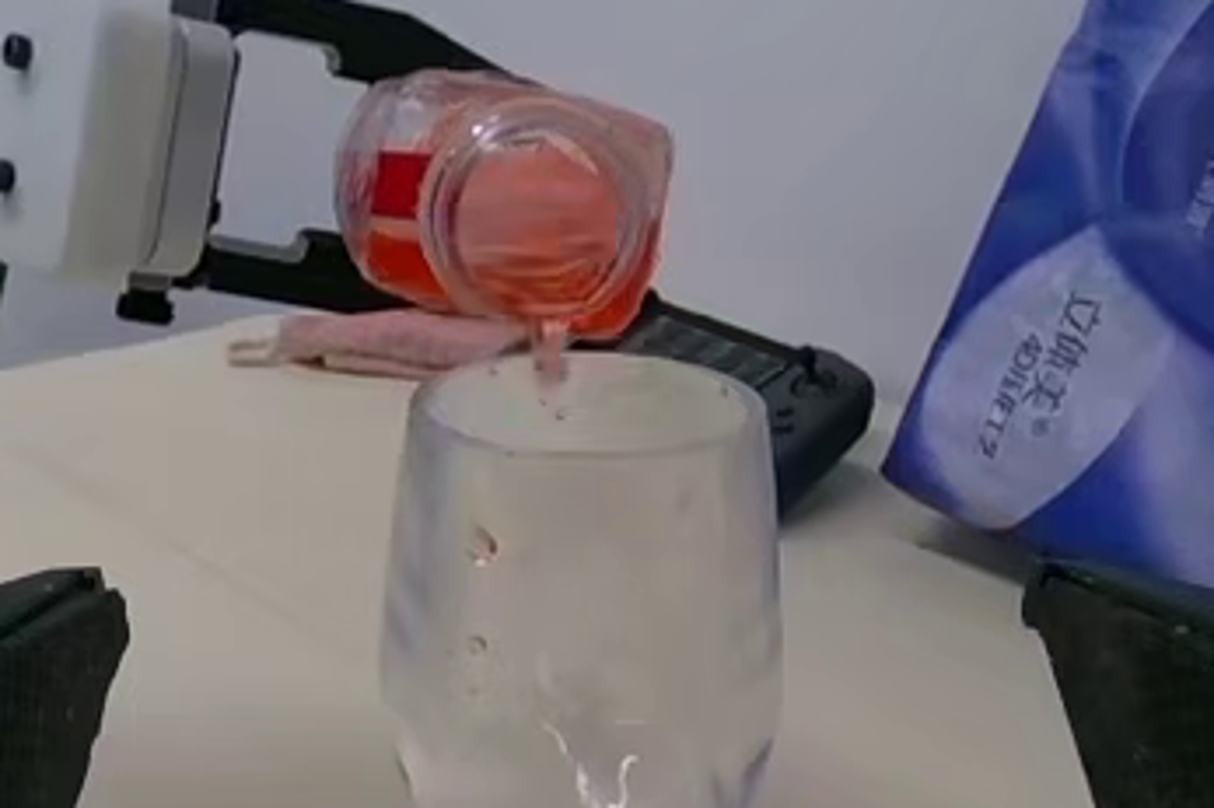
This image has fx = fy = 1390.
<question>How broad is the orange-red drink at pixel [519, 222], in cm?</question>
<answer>4.2</answer>
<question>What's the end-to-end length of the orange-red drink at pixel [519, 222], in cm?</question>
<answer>6.1</answer>
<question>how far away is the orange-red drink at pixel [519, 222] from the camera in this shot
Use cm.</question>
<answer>23.4</answer>
